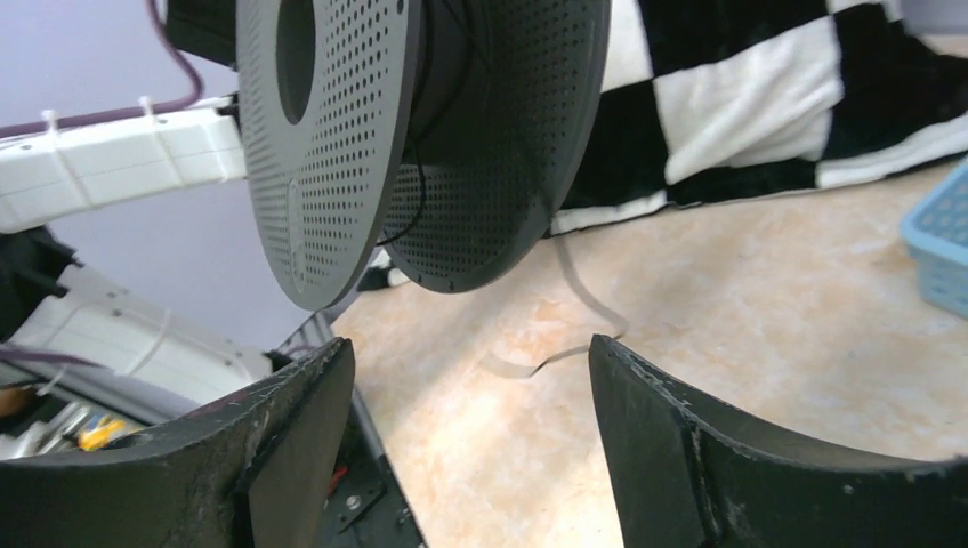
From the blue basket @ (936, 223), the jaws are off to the left as seen in the photo.
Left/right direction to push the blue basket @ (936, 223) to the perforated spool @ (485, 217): left.
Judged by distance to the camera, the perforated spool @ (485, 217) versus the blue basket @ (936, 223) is closer.
